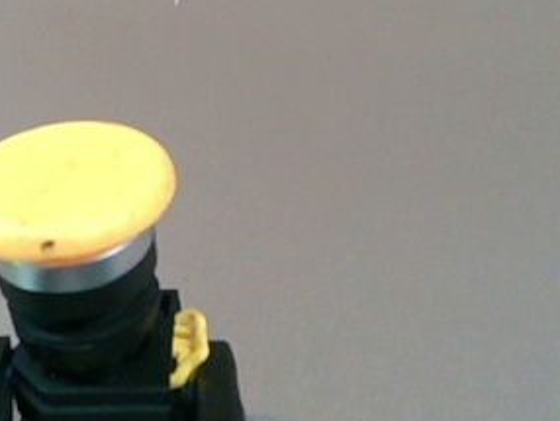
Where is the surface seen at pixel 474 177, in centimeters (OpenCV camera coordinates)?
(6.7, -1.3, 28.1)

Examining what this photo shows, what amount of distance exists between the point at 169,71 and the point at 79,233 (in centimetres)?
20.2

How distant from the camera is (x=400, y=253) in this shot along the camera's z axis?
26.8 centimetres

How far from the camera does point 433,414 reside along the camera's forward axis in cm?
24.4

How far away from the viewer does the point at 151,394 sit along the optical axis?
13.6cm

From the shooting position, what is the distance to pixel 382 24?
0.31 m

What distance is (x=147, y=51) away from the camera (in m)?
0.31

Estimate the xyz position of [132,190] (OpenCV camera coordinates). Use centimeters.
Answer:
(-2.4, -0.3, 12.1)

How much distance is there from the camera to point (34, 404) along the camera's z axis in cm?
13.6

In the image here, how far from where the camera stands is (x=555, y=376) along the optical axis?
9.78 inches

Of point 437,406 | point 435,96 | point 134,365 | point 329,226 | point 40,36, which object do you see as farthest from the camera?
point 40,36

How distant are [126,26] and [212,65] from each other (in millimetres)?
45

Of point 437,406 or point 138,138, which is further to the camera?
point 437,406

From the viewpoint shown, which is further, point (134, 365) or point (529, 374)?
point (529, 374)

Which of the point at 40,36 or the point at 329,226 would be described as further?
the point at 40,36

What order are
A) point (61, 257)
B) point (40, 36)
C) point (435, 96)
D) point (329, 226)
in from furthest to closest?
point (40, 36) → point (435, 96) → point (329, 226) → point (61, 257)

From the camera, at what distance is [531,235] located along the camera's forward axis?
0.27m

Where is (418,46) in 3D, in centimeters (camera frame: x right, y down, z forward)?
(5.4, -6.6, 30.8)

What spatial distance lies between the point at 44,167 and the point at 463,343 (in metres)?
0.17

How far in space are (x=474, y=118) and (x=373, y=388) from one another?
4.25 inches

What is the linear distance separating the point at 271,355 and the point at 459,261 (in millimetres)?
70

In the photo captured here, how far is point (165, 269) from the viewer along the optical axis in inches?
10.49
